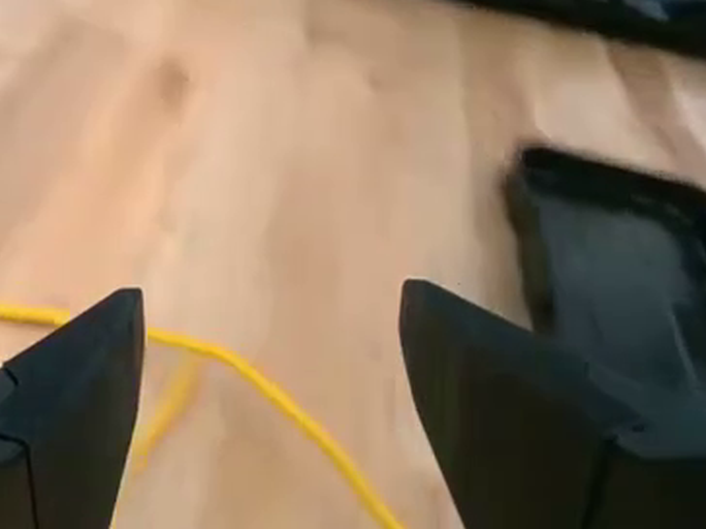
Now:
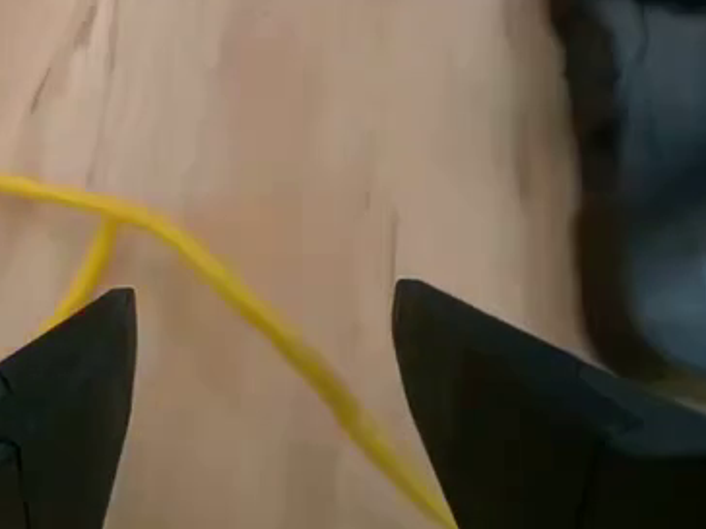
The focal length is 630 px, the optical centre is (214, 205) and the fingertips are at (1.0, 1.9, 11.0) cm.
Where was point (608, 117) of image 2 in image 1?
[549, 294]
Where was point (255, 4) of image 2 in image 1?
[292, 202]
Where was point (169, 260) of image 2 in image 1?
[234, 380]
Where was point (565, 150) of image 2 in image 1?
[523, 321]
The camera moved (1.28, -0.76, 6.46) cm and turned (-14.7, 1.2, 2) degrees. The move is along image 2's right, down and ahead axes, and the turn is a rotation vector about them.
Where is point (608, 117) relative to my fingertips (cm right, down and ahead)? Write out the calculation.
Same point in image 1: (549, 294)
Lens distortion: small
Corrected for the turn = (549, 294) rotated by (14.7, -1.2, -2) degrees = (532, 120)
Parallax in x = 532 - 608 = -76 px
Pixels from centre = 532 - 214 = 318 px
Depth = (focal length · move right - pixels from centre · move ahead) / parallax = (630 · 1.28 - 318 · 6.46) / (-76) = (806.4 - 2054.28) / (-76) = -1247.88 / (-76) = 16.4 cm
Right of the camera = (x - centre x) · depth / focal length = (608 - 214) · 16.4 / 630 = 10.3 cm
Down from the camera = (y - centre y) · depth / focal length = (117 - 205) · 16.4 / 630 = -2.3 cm
Offset = (right, down, depth) - fingertips = (10.3, -2.3, 16.4) - (1.0, 1.9, 11.0) = (9.3, -4.2, 5.4) cm
Between the fingers? no
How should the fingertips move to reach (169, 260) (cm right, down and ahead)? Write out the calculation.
Same point in image 1: (234, 380)
Lens distortion: small
Corrected for the turn = (234, 380) rotated by (14.7, -1.2, -2) degrees = (223, 214)
Parallax in x = 223 - 169 = 54 px
Pixels from centre = 223 - 214 = 9 px
Depth = (focal length · move right - pixels from centre · move ahead) / parallax = (630 · 1.28 - 9 · 6.46) / 54 = (806.4 - 58.14) / 54 = 748.26 / 54 = 13.9 cm
Right of the camera = (x - centre x) · depth / focal length = (169 - 214) · 13.9 / 630 = -1.0 cm
Down from the camera = (y - centre y) · depth / focal length = (260 - 205) · 13.9 / 630 = 1.2 cm
Offset = (right, down, depth) - fingertips = (-1.0, 1.2, 13.9) - (1.0, 1.9, 11.0) = (-2.0, -0.7, 2.9) cm
Between the fingers? no
